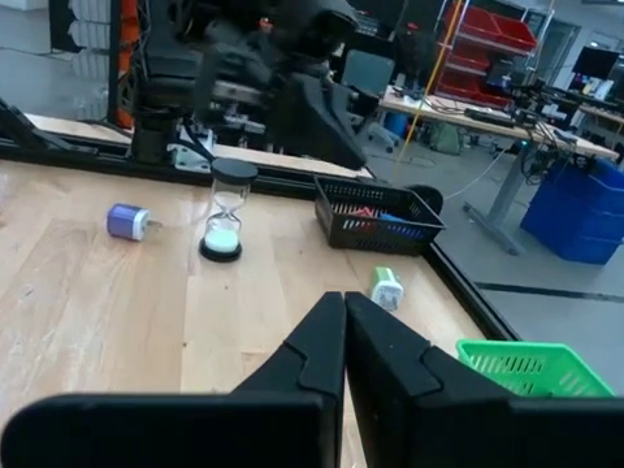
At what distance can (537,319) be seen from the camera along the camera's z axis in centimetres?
213.7

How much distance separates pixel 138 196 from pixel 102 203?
0.149 feet

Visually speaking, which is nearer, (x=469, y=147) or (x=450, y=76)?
(x=450, y=76)

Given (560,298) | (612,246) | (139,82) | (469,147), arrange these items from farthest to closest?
(469,147) > (612,246) > (560,298) > (139,82)

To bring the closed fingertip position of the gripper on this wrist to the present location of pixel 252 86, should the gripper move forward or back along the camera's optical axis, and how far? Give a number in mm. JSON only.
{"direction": "forward", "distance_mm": 192}

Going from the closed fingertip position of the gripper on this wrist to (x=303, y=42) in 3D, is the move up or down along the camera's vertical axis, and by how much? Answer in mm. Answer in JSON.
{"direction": "up", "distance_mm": 169}

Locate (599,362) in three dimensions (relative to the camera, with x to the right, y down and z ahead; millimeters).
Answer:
(1312, 584, 1935)

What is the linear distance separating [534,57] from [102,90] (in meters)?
4.622

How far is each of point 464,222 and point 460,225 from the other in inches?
3.28

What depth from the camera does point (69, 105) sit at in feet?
9.043

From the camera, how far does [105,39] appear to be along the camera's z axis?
7.145ft

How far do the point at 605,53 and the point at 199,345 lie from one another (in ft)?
17.684

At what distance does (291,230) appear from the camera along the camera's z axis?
1.758ft

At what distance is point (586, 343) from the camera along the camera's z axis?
205.1 centimetres

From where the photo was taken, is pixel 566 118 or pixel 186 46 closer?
pixel 186 46

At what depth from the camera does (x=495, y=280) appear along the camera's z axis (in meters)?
2.406

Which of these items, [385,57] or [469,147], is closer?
[385,57]

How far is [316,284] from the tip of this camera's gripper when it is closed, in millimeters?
338

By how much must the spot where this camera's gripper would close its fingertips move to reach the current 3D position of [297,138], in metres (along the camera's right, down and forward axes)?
(-0.019, -0.092, 0.213)

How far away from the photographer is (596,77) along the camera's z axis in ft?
14.554

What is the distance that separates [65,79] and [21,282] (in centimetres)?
355.8

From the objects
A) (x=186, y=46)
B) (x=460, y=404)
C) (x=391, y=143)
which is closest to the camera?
(x=460, y=404)

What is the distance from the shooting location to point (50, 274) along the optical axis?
1.169 feet

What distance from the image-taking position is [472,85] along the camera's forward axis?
15.171 ft

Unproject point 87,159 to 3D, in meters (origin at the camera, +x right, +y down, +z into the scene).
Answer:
(-0.289, -0.096, 0.531)

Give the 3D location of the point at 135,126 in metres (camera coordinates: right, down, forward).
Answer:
(-0.227, -0.138, 0.534)

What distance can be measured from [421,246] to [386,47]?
68.68 inches
